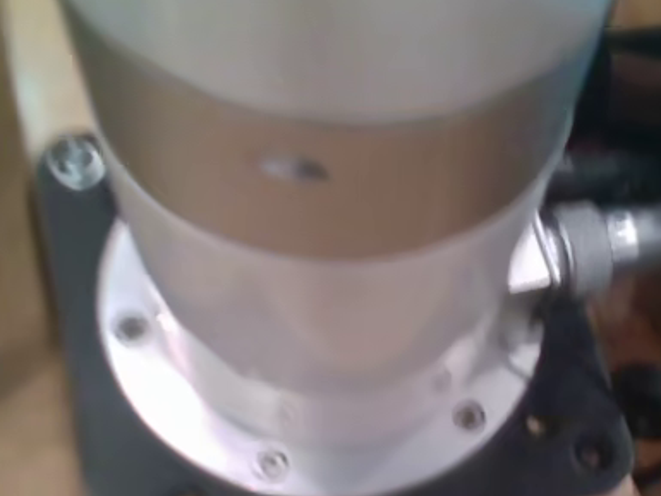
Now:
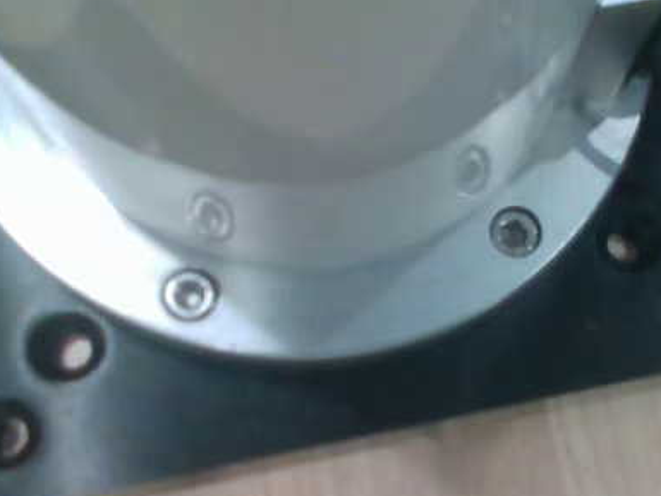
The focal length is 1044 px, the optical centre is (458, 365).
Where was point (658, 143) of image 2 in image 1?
[552, 361]
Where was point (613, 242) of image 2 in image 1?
[530, 421]
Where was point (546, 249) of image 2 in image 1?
[488, 426]
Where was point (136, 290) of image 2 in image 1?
[237, 465]
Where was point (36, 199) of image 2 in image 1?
[173, 410]
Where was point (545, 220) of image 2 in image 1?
[486, 408]
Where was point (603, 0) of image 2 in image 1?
[510, 283]
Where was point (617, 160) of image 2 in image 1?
[527, 372]
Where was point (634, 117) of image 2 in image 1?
[536, 345]
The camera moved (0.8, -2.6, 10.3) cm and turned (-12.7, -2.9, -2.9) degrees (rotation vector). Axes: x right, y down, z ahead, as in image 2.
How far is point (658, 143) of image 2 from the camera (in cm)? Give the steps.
Same point in image 1: (552, 361)
Lens distortion: small
Without the rotation = (552, 361) rotated by (12.7, 2.9, 2.9) degrees = (615, 131)
Shift in x = 615 - 658 = -43 px
Pixels from centre = 615 - 458 = 157 px
Depth = (focal length * move right - pixels from centre * move ahead) / shift = (1044 * 0.8 - 157 * 10.3) / (-43) = (835.2 - 1617.1) / (-43) = -781.9 / (-43) = 18.2 cm
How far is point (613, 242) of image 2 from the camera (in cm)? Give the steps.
Same point in image 1: (530, 421)
Lens distortion: small
Without the rotation = (530, 421) rotated by (12.7, 2.9, 2.9) degrees = (588, 193)
Shift in y = 193 - 242 = -49 px
Pixels from centre = 193 - 365 = -172 px
Depth = (focal length * move down - pixels from centre * move ahead) / shift = (1044 * (-2.6) - (-172) * 10.3) / (-49) = (-2714.4 - (-1771.6)) / (-49) = -942.8 / (-49) = 19.2 cm
